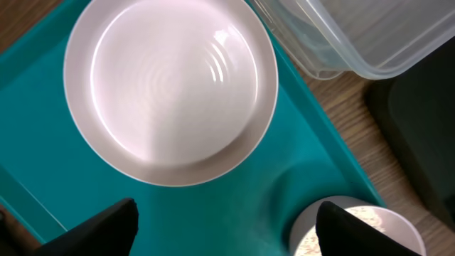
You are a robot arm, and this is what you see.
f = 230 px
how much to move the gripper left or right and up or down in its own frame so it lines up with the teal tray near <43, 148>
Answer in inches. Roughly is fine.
8 inches left, then 2 inches down
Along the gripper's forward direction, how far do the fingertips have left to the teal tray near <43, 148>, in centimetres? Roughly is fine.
13 centimetres
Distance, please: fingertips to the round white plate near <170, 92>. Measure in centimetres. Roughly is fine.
14 centimetres
